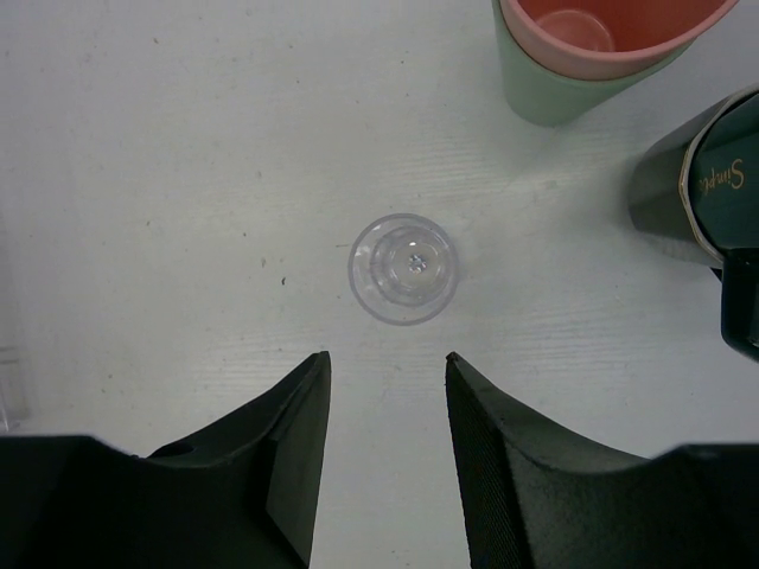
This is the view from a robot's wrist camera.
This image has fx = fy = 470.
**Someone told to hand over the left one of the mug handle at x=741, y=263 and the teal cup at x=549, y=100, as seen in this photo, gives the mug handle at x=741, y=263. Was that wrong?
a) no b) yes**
b

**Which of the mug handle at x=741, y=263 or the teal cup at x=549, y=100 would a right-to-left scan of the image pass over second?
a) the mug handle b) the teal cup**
b

